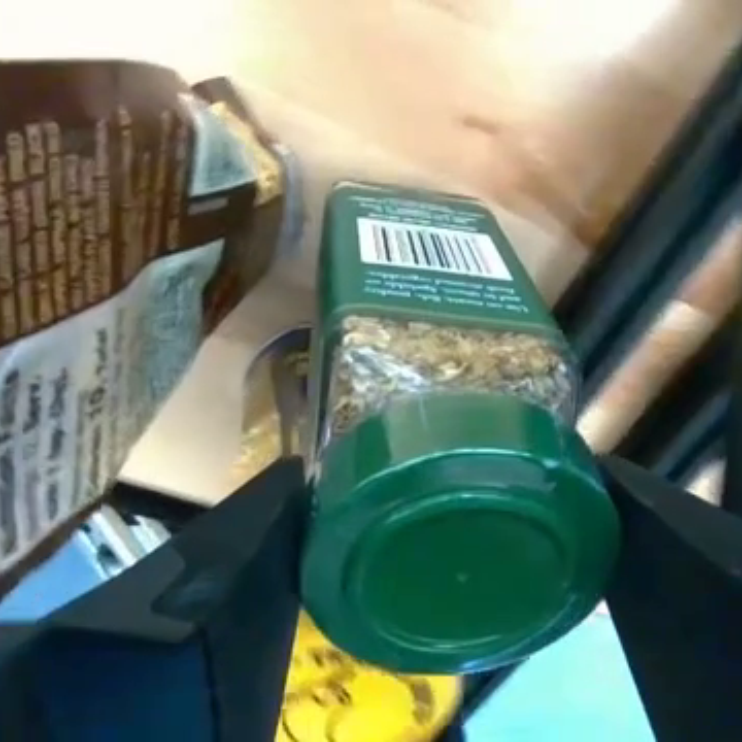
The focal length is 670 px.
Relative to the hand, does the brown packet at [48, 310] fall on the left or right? left
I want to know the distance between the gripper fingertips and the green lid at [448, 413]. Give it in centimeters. 2.2 centimeters
